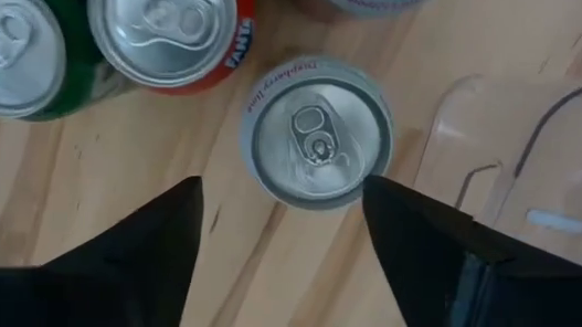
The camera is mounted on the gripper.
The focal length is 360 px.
* **finger-to-green can at (1,43) gap:** 4.7 inches
* **the red can at (167,10) offset left or right of the gripper:** left by 1.5 inches
* **wrist-cam gripper alignment to the silver-grey can at (317,134):** right by 0.7 inches, then up by 0.3 inches
* **sensor-to-red can at (167,10) distance:** 5.1 inches
* **estimated depth of the silver-grey can at (317,134):** 5.4 inches
